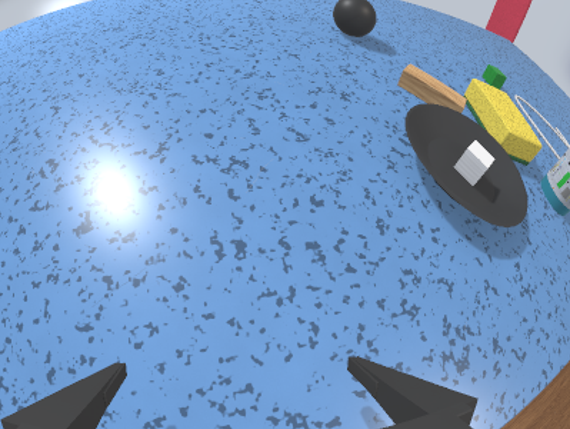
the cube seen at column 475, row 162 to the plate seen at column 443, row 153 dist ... 4 cm
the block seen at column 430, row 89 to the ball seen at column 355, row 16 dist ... 15 cm
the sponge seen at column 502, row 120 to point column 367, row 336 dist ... 30 cm
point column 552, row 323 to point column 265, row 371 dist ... 27 cm
